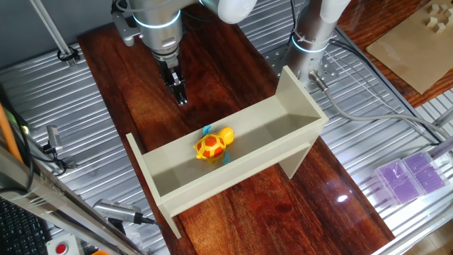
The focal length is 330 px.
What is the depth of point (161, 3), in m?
0.630
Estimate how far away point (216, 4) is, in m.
0.622
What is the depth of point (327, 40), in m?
1.047
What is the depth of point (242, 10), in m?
0.639
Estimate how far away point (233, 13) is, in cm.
63.0
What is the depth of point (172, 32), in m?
0.709
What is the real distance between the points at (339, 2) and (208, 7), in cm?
43.5
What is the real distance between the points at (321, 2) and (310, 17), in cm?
8.0
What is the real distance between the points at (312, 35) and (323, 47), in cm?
7.6
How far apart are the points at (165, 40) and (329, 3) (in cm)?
46.7
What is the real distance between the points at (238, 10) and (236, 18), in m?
0.017
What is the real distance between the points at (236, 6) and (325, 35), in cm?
49.4
